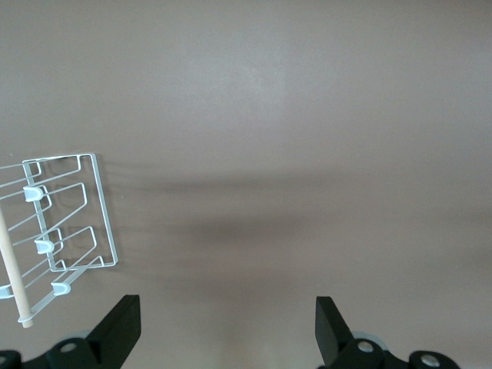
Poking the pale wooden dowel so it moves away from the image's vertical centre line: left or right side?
right
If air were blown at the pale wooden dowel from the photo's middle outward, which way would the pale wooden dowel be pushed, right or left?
left
